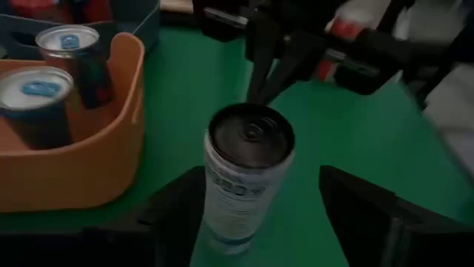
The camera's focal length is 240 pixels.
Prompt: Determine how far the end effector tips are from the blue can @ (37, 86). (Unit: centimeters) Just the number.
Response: 18.5

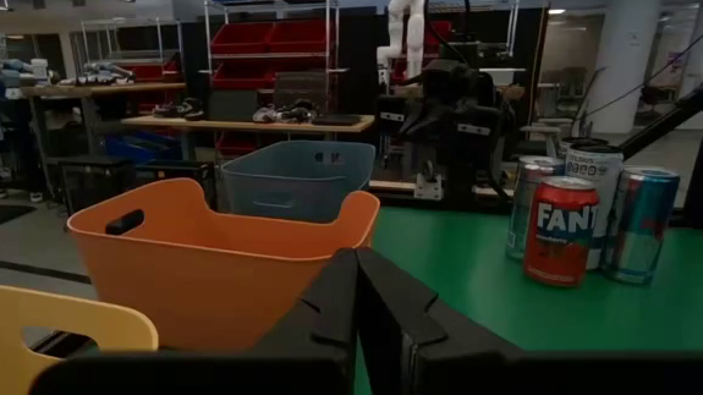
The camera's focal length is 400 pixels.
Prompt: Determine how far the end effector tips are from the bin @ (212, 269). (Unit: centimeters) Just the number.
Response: 23.1

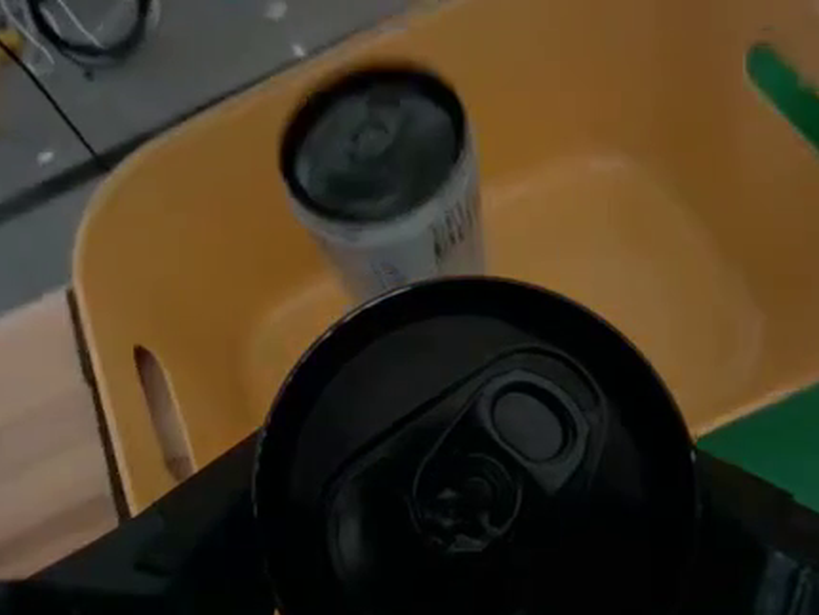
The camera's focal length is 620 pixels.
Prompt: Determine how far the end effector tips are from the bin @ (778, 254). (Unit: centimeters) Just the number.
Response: 23.0

